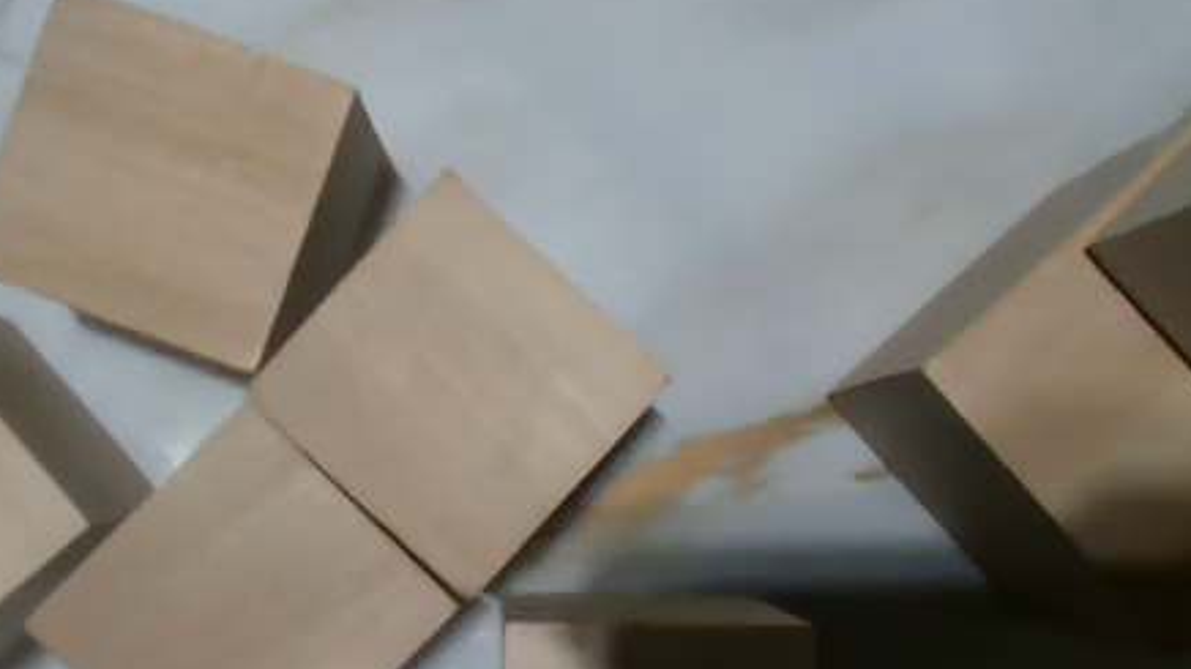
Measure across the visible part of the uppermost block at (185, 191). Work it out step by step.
Real size: about 4.8 cm
Edges: (135, 330), (239, 45)
Apparent size = sqrt((239 - 135)^2 + (330 - 45)^2) = 303 px
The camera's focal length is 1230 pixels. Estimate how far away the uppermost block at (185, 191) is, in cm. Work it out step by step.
Depth = focal length * real size / apparent size = 1230 * 4.8 / 303 = 19.5 cm
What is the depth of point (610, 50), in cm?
24.1
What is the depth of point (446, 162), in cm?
24.2
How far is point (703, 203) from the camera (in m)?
0.242
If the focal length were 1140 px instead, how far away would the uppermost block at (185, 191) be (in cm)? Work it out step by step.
Depth = focal length * real size / apparent size = 1140 * 4.8 / 303 = 18.1 cm
